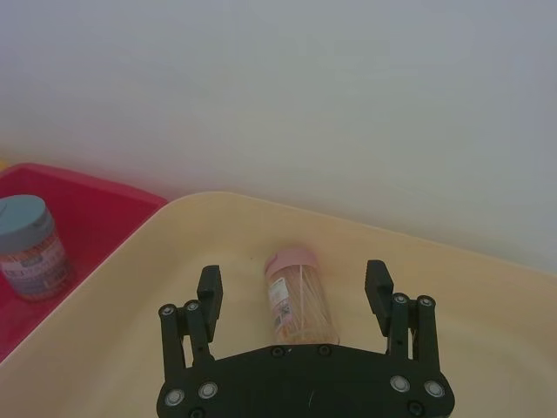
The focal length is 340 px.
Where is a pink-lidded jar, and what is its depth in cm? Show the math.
Position in the image: (297, 295)
Edges: (270, 304), (324, 293)
Apparent span = sqrt((324 - 270)**2 + (304 - 293)**2) = 55 px
Real span ~ 4.4 cm
Distance from the camera = focal length * real span / apparent span = 340 * 4.4 / 55 = 27.2 cm
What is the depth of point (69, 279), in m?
0.304
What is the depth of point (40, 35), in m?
0.305
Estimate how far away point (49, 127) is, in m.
0.369
